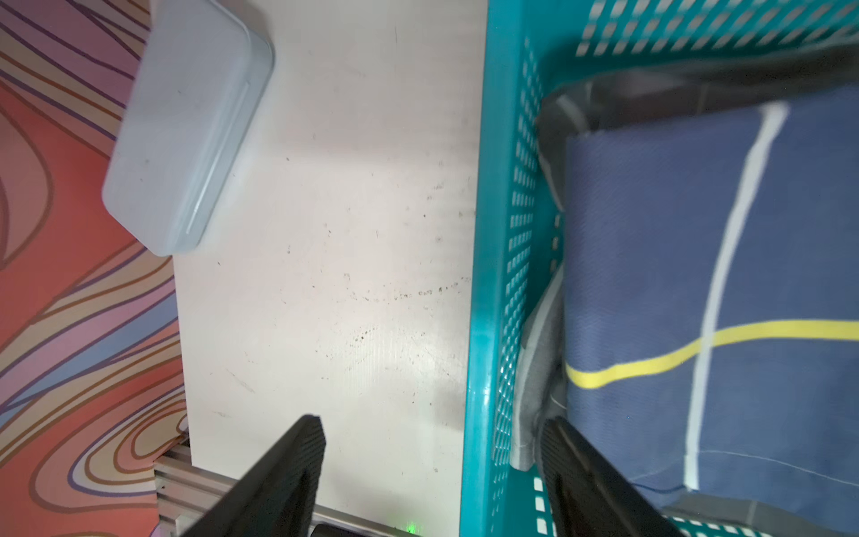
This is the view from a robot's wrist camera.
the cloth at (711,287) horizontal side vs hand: right
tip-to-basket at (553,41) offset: 7.1 cm to the right; 11.7 cm up; 14.8 cm forward
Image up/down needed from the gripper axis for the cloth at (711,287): up
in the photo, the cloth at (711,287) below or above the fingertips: above
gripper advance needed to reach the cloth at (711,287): 5.6 cm
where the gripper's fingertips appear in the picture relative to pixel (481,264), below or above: below
